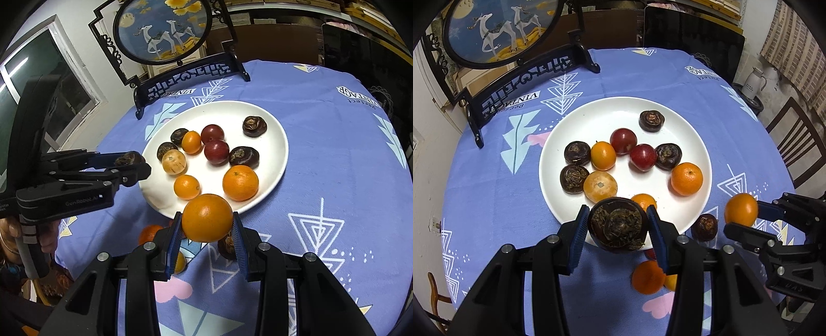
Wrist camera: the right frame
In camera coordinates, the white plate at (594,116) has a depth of 10.8 in.
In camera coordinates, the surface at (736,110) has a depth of 12.5 in.
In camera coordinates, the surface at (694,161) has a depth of 9.2 in.
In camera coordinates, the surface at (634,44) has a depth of 34.4 in.
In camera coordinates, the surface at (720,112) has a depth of 12.4 in.
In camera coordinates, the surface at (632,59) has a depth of 17.3 in.
